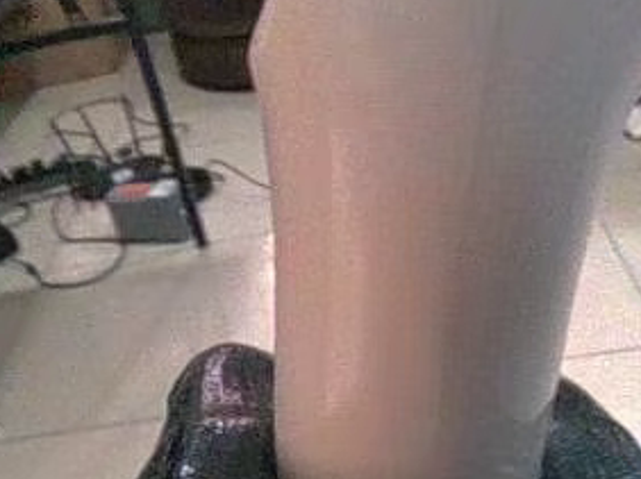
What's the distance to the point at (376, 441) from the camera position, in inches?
2.3
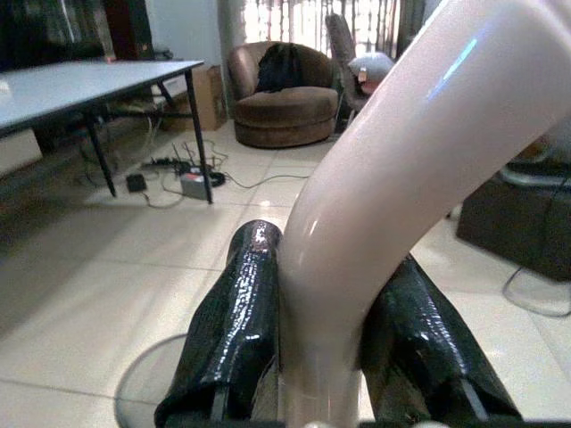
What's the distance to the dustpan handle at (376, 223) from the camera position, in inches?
2.3
